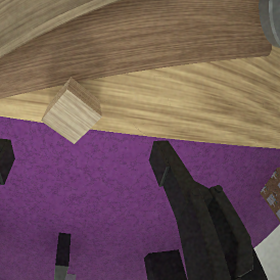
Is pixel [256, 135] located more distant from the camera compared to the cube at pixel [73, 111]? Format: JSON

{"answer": true}

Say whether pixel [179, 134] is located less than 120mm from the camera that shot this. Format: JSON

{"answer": false}

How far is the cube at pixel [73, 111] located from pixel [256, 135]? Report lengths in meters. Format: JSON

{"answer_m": 0.277}

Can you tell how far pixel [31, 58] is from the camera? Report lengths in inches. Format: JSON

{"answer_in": 5.6}

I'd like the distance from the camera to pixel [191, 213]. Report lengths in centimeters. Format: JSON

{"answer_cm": 8.8}

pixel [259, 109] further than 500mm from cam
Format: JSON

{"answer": false}

